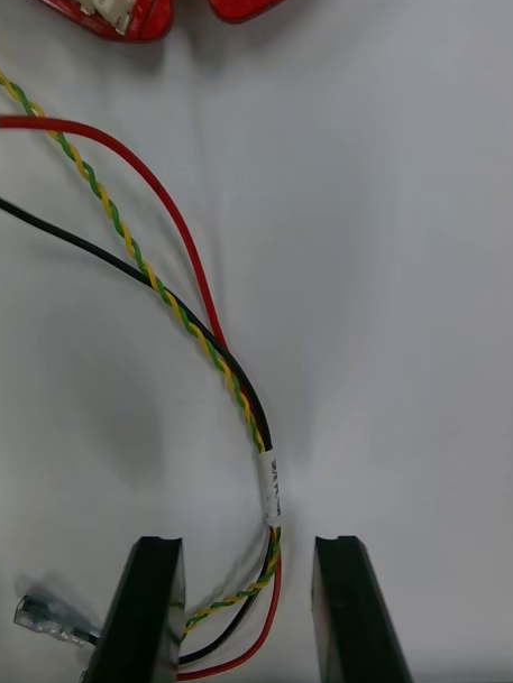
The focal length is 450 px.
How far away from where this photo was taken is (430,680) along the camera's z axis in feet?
0.507

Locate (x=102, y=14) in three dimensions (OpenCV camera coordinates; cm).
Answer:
(-2.6, -5.5, 7.2)

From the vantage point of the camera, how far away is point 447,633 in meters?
0.148

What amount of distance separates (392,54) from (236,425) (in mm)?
91

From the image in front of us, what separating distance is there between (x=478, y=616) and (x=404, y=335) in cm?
10.6

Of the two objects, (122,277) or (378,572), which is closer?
(122,277)

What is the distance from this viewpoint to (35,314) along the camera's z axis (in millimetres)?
100

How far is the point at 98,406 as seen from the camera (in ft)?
0.357

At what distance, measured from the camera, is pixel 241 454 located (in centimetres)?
11.8

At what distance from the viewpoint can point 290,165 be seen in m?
0.096

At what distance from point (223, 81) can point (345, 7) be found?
0.028m

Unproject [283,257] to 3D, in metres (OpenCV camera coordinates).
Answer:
(0.006, -0.019, 0.102)

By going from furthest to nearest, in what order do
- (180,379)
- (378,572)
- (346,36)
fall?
1. (378,572)
2. (180,379)
3. (346,36)

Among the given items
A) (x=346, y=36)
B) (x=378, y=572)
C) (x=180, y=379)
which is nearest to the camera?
(x=346, y=36)

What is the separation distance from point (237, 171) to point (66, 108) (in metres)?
0.036

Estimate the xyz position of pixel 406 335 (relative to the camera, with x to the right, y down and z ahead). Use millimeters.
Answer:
(38, -1, 112)

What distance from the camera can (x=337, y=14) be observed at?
0.287 ft

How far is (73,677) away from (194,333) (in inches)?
4.70

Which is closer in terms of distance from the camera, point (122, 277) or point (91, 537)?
point (122, 277)

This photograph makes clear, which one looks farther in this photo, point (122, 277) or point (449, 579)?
point (449, 579)

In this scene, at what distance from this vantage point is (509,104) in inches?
3.82

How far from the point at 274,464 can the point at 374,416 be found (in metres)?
0.029

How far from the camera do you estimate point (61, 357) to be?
0.104 metres
